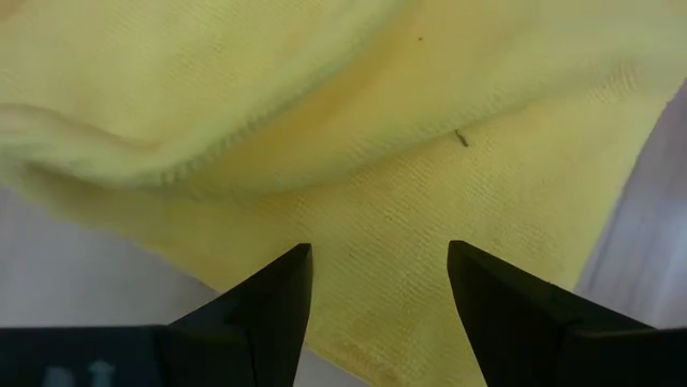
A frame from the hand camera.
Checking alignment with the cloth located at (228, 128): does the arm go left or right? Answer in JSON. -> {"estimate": "left"}
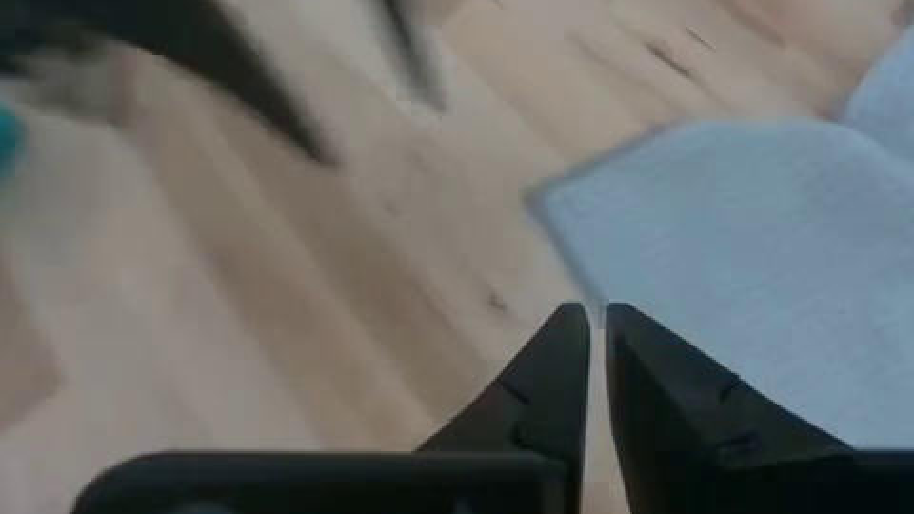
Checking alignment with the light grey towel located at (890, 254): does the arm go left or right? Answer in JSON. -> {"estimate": "right"}
